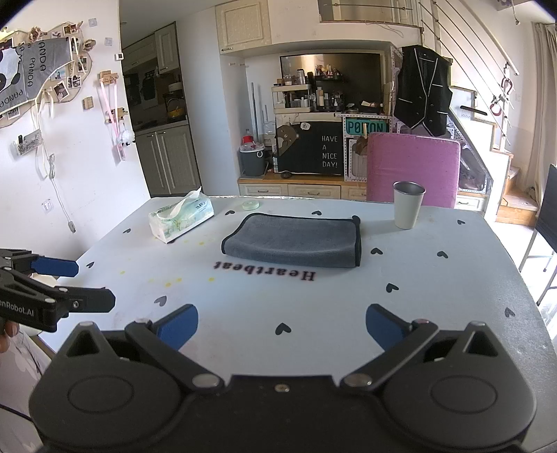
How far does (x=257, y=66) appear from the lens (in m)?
2.16

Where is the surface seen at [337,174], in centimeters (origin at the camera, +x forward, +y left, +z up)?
(221.4, -47.9, 60.3)

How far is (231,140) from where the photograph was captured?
2.23 metres

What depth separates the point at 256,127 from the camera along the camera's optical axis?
251.8 centimetres

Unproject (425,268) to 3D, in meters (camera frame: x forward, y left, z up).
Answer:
(0.474, -0.291, -0.054)

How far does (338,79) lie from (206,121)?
1.24 metres

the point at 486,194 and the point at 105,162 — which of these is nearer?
the point at 105,162

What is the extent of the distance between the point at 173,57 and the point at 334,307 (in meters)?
2.59

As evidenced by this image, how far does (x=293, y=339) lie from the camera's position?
1.232ft

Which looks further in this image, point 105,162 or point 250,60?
point 250,60

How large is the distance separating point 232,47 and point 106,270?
6.680 ft

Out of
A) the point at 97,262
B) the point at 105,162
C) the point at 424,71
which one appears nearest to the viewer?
the point at 97,262

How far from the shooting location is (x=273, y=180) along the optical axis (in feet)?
7.68

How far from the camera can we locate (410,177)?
68.22 inches

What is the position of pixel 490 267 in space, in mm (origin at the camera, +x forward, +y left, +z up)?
(440, -462, -57)

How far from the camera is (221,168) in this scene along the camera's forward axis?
240.4cm

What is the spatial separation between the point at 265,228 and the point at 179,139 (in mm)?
2218

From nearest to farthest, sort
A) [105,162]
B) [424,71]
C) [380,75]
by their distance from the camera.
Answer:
1. [105,162]
2. [424,71]
3. [380,75]

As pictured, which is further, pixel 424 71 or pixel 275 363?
pixel 424 71

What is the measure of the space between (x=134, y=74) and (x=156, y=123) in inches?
33.73

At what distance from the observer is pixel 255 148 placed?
2.33 metres

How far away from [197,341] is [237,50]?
2203 mm

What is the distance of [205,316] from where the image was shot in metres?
0.43
